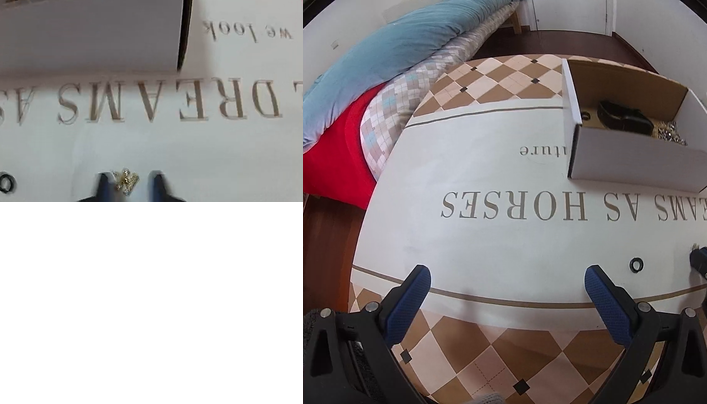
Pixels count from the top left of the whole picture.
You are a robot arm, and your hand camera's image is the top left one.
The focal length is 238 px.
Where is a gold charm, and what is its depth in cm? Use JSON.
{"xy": [127, 184], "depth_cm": 13.1}
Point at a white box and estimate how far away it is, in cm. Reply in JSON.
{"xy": [74, 43], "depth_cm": 13.1}
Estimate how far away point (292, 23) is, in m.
0.166
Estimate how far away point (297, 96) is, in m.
0.139
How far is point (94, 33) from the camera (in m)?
0.123
